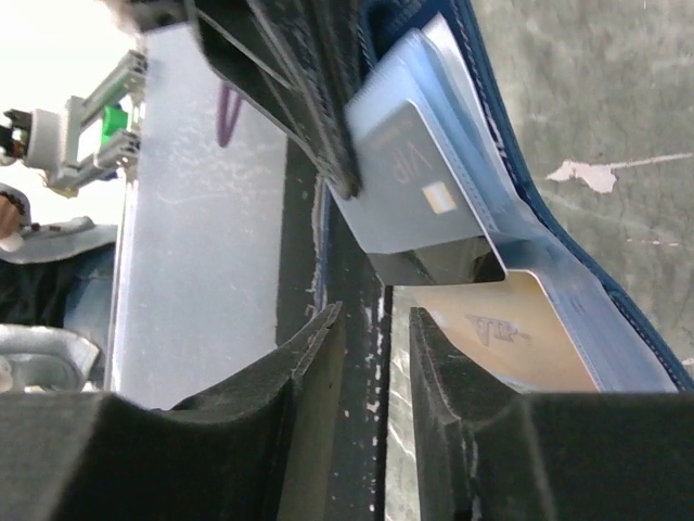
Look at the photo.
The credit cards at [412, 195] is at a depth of 14 centimetres.
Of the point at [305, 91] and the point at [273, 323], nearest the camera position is the point at [305, 91].
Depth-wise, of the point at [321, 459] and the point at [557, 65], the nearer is the point at [321, 459].
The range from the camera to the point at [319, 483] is 10 centimetres.
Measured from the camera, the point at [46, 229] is 104 centimetres away.
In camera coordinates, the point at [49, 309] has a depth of 98 centimetres.
